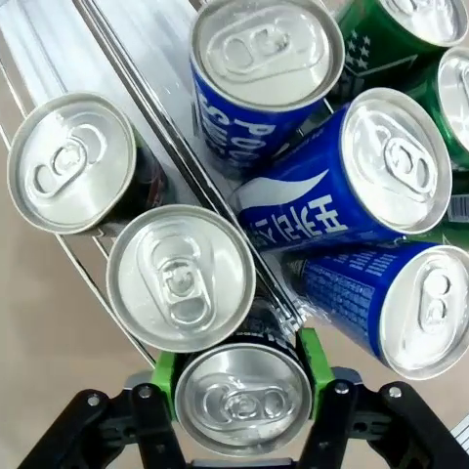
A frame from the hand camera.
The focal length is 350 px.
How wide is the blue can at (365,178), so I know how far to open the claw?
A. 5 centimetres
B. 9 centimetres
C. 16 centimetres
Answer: A
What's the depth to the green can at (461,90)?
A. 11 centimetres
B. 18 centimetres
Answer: A
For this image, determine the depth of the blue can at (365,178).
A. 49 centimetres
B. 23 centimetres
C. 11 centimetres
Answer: C
